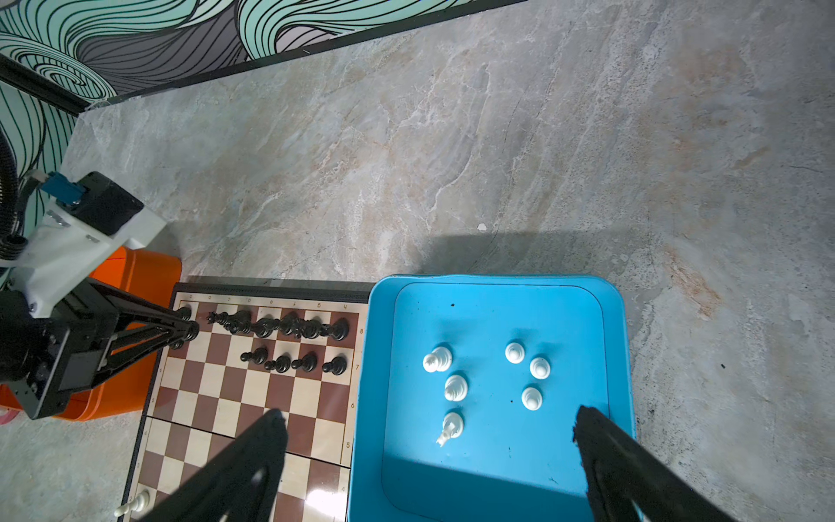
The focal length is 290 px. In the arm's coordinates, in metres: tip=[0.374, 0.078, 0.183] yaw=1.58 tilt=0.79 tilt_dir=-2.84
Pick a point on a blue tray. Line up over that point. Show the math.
Blue tray: pixel (614, 316)
Spot straight below the gripper: (482, 375)
Offset right in the image: about 0.098 m
Offset up in the image: about 0.041 m
Image right, in the arm's axes = (cos(yaw), sin(yaw)) = (cos(1.58), sin(1.58)) = (-0.009, 1.000)
Image up, in the arm's axes = (-sin(yaw), cos(yaw)) = (-1.000, -0.009)
Move = offset right * image right + offset up * image up = 0.098 * (-0.009, 1.000) + 0.041 * (-1.000, -0.009) = (-0.042, 0.098) m
New position = tip + move = (0.374, 0.078) + (-0.042, 0.098) = (0.332, 0.176) m
Distance to move = sqrt((-0.042)^2 + 0.098^2) = 0.107 m
Lined up to begin with (within 0.02 m)? 0.107 >= 0.02, so no
